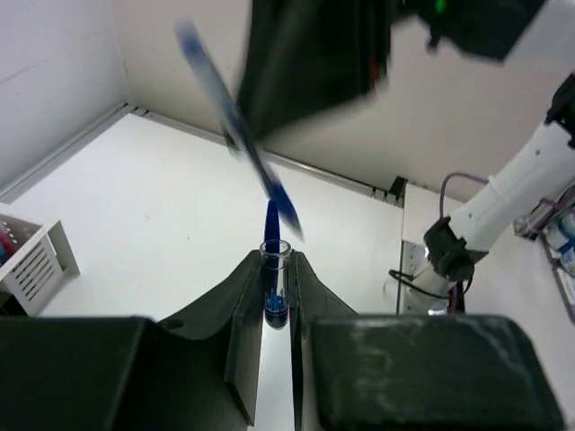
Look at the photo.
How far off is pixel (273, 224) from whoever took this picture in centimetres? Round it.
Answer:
14
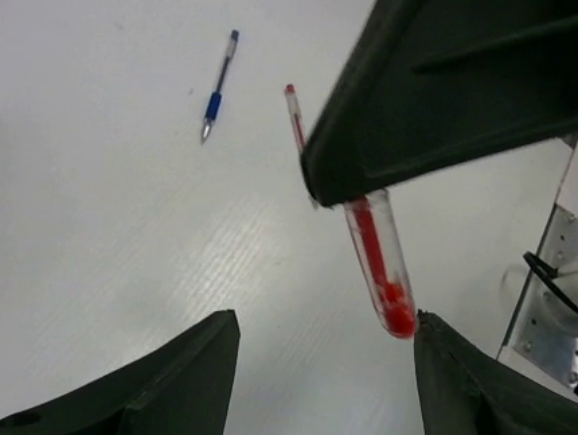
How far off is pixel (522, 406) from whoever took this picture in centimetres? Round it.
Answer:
7
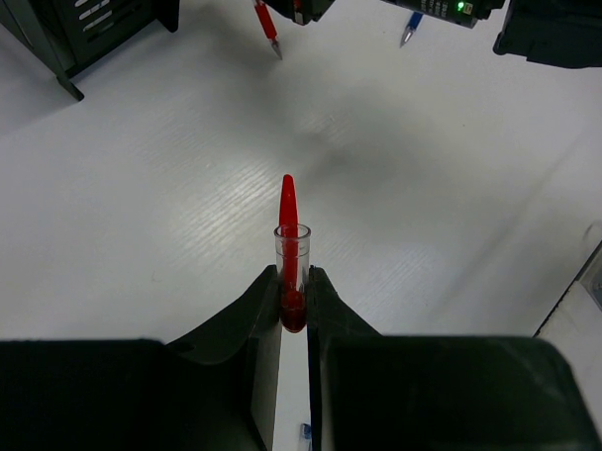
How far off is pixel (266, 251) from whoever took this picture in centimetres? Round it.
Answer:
35
